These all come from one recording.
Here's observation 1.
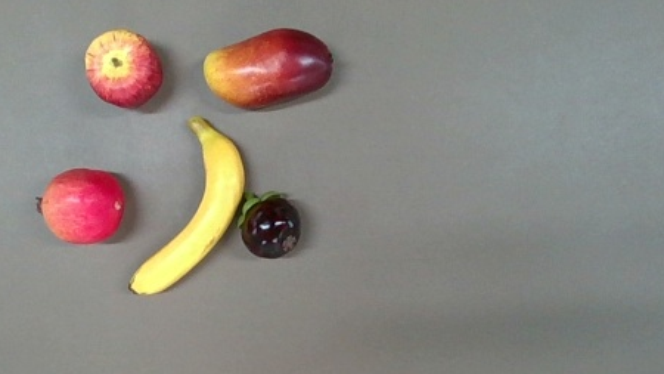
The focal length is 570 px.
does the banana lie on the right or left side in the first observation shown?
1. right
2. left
2

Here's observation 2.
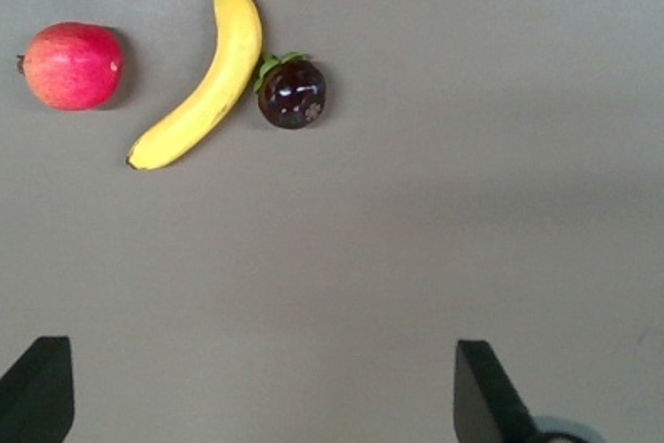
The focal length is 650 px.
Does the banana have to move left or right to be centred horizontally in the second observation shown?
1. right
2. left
1

